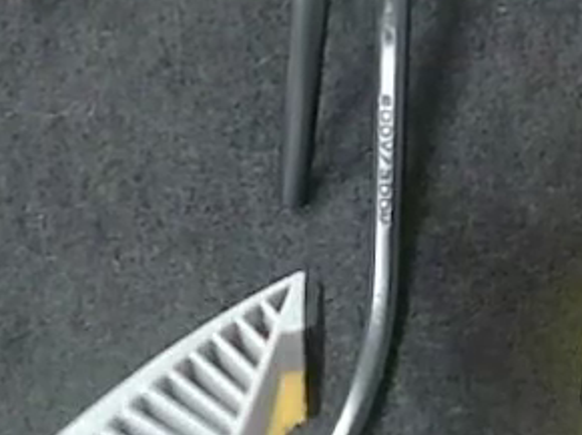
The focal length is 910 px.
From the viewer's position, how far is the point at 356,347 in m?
0.145

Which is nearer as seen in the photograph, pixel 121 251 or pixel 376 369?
pixel 376 369

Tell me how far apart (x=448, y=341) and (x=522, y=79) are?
4.1cm

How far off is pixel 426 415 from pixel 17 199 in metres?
0.084

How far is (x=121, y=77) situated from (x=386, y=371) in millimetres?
69

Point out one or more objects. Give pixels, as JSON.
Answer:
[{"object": "black cord", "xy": [386, 151]}]

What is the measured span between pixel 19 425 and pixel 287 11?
0.088 m

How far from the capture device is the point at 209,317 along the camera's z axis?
15.5cm

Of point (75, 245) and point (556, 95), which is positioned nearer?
point (556, 95)

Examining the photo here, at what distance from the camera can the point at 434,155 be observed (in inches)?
5.49

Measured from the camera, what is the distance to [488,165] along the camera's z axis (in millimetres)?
136

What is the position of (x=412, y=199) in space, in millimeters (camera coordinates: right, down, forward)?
(19, -3, 141)

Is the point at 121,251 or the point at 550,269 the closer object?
the point at 550,269

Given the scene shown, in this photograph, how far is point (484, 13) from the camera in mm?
136

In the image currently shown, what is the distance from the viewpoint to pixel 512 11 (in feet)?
0.441

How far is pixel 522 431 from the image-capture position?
0.134 metres

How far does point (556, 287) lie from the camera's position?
132mm

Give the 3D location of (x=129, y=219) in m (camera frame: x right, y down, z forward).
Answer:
(-0.028, 0.000, 0.162)
